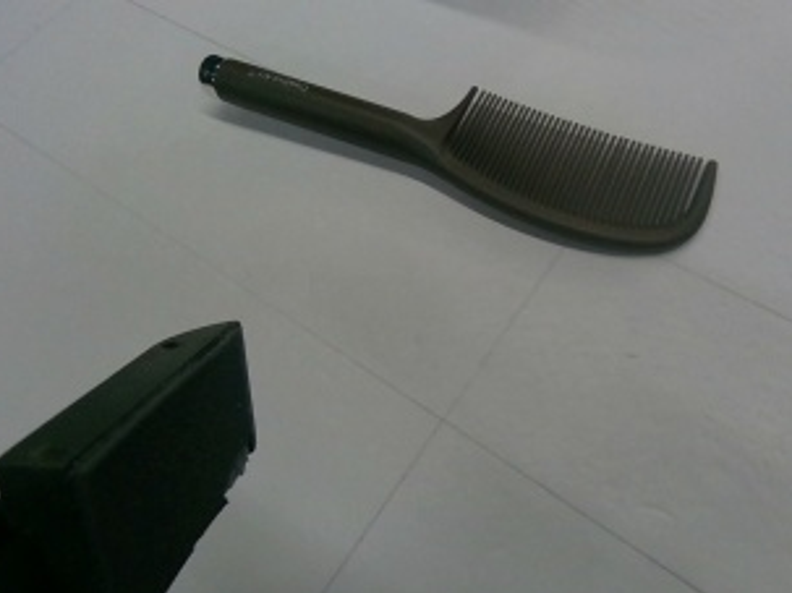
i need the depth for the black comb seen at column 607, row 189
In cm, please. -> 21.7 centimetres
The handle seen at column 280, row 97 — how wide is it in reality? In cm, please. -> 1.7 centimetres
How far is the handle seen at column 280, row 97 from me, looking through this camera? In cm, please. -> 23.7 centimetres
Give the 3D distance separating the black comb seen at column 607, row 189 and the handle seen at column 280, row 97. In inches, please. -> 5.5 inches
